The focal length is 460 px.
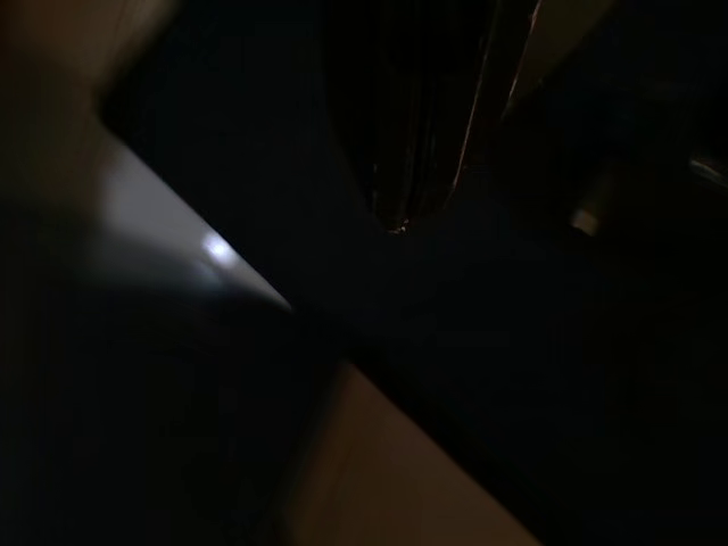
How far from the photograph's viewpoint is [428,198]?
3.45 inches

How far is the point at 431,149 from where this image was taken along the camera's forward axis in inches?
3.03
